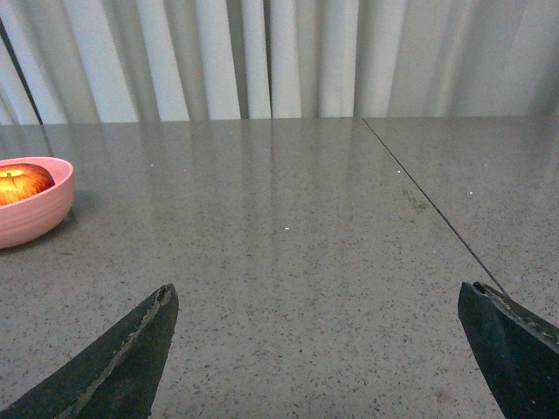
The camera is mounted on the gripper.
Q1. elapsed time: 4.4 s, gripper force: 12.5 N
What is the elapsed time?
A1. 4.4 s

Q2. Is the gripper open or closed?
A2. The gripper is open.

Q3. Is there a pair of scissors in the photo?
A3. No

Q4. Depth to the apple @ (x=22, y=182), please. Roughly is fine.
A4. 35 cm

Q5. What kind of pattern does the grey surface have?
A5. Fine speckles

